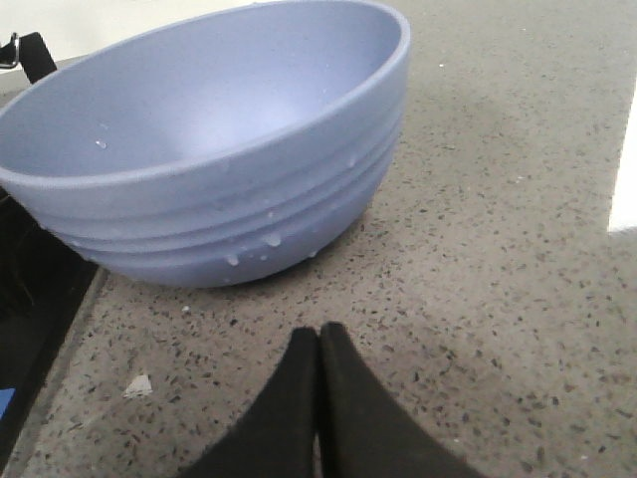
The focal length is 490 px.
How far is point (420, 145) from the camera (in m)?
0.25
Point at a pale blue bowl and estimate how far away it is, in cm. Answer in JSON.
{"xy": [209, 139], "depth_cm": 24.4}
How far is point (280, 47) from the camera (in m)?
0.24
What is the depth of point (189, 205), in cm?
12.3
